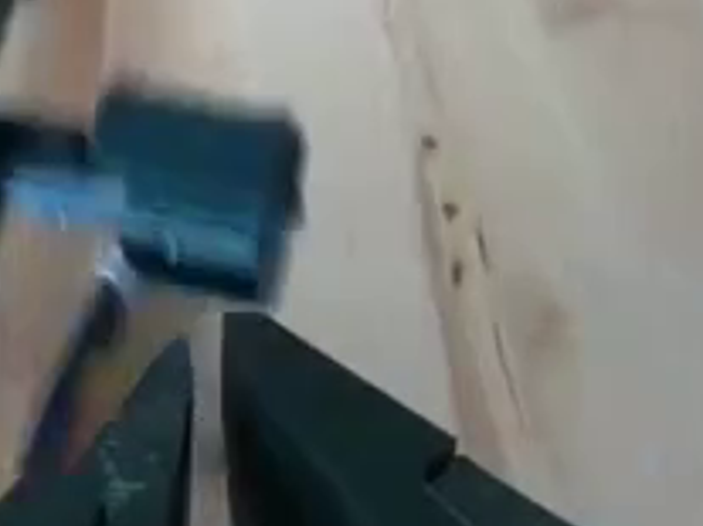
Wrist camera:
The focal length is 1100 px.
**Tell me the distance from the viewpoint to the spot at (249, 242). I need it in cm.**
16.3

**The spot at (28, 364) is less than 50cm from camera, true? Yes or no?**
Yes.

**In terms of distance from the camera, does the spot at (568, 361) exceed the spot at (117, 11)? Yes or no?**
No.

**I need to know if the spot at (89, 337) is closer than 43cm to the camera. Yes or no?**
Yes.

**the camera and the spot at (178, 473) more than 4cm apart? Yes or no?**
Yes.

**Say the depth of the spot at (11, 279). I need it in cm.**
27.8

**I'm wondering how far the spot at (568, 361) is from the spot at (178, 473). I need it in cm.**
18.8

